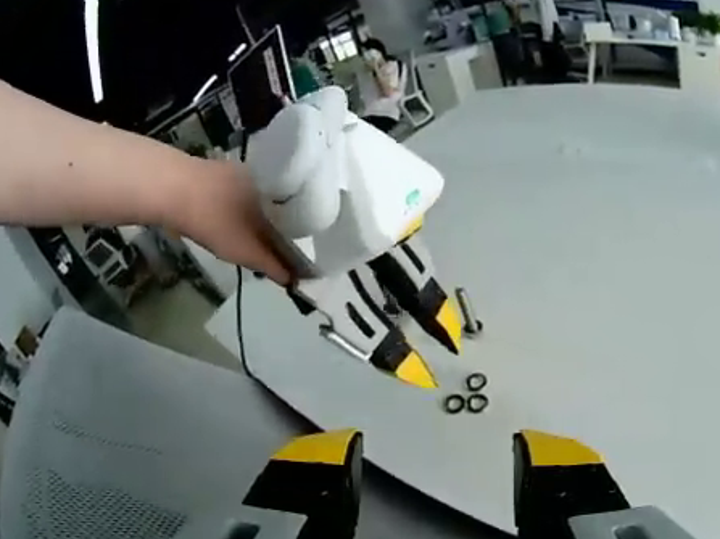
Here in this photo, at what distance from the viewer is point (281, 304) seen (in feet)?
1.677

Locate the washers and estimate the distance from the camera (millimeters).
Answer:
(472,398), 257 millimeters

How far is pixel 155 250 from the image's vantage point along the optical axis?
3111 millimetres

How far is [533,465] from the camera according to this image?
0.073m

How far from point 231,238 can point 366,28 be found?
15.947 ft

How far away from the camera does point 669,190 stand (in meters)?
0.315

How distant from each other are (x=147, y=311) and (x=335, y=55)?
13.005 ft

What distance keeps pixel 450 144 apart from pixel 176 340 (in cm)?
242.6

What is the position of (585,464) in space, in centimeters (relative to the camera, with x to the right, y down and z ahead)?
(6.0, 5.4, 6.7)

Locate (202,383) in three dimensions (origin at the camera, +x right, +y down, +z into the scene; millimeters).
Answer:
(-181, 122, 339)

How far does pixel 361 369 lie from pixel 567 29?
16.967 ft

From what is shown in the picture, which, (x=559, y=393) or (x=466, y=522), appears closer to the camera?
(x=466, y=522)

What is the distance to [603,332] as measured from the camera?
238mm

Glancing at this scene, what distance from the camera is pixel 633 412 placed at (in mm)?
174

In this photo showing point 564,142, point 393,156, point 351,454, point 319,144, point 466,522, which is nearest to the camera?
point 351,454

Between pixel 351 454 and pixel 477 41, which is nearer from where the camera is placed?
pixel 351 454

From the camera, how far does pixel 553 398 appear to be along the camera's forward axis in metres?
0.221

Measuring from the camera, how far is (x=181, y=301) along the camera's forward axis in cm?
286.1

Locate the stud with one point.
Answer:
(466, 311)
